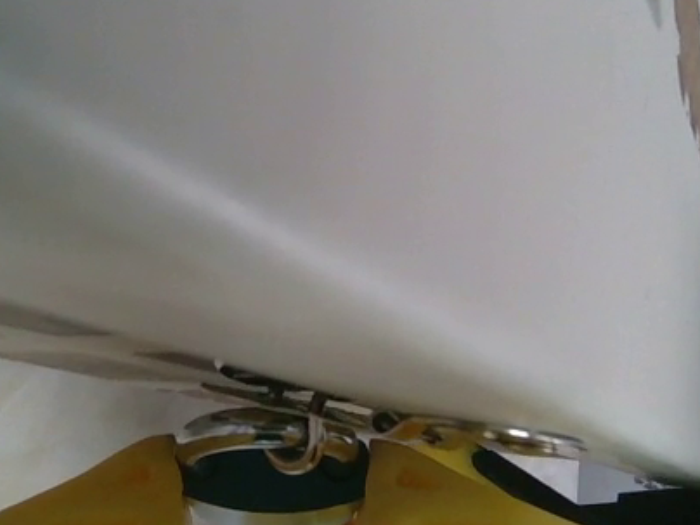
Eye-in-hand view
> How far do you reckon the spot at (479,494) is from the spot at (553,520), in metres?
0.008 m
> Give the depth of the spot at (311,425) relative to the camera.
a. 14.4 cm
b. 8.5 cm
b.
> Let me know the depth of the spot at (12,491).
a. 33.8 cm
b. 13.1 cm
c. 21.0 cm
b.
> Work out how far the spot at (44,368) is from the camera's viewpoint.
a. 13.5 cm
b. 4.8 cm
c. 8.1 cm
a.
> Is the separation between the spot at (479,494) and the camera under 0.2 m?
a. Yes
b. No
a.
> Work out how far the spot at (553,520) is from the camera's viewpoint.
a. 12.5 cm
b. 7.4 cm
b.
